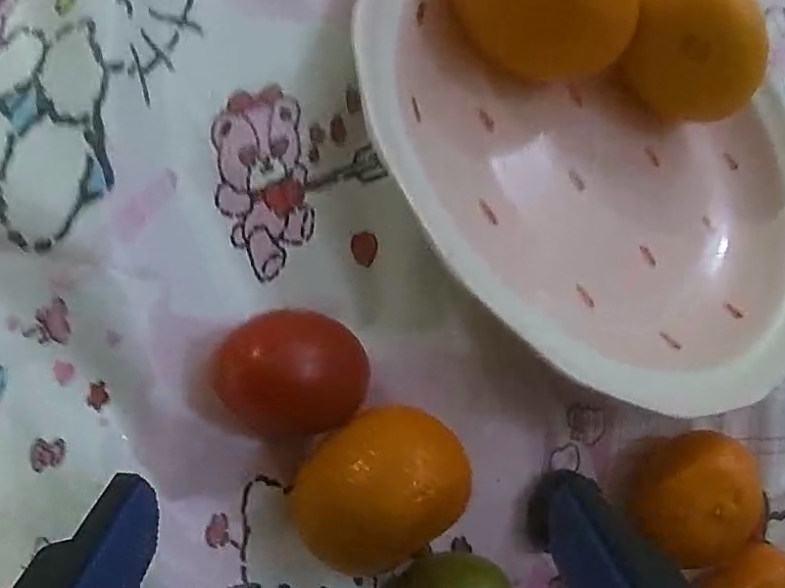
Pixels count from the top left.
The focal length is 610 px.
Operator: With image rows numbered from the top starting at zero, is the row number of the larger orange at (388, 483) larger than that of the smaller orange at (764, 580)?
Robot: no
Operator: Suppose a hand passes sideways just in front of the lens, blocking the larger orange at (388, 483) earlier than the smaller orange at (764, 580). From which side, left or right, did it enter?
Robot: left
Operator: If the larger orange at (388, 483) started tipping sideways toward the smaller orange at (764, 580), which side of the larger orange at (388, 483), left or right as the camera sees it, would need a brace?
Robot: right
